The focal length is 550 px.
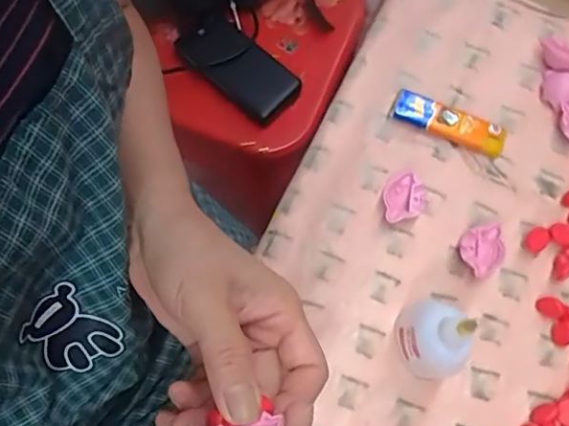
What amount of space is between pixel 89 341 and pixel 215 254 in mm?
106

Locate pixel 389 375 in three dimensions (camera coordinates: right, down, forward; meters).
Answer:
(0.066, 0.103, 0.346)

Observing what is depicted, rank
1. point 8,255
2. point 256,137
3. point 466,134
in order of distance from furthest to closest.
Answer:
point 256,137
point 466,134
point 8,255

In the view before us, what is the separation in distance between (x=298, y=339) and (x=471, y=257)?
5.47 inches

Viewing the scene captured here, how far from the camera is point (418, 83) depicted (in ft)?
1.34

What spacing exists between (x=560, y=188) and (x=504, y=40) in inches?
4.75

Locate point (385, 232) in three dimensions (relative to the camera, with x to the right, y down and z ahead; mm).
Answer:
(68, 13, 375)

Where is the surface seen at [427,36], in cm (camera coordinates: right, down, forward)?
(10.8, -13.3, 42.5)

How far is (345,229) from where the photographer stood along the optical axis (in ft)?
1.22

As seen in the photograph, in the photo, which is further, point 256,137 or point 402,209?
point 256,137

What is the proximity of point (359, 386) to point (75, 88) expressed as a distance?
237 millimetres

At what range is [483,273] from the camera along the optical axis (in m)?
0.36

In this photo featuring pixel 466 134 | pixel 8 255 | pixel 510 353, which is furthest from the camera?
pixel 466 134

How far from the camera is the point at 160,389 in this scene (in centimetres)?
42.7

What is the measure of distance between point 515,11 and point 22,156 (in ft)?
1.21

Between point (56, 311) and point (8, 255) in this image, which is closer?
point (8, 255)

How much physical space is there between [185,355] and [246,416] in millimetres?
213

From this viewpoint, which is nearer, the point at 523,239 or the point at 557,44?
the point at 523,239

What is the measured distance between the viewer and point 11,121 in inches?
9.38

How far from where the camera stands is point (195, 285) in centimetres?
26.4

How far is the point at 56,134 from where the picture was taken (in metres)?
0.26

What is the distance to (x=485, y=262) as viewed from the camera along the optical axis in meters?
0.36

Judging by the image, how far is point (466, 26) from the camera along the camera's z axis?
0.43 m
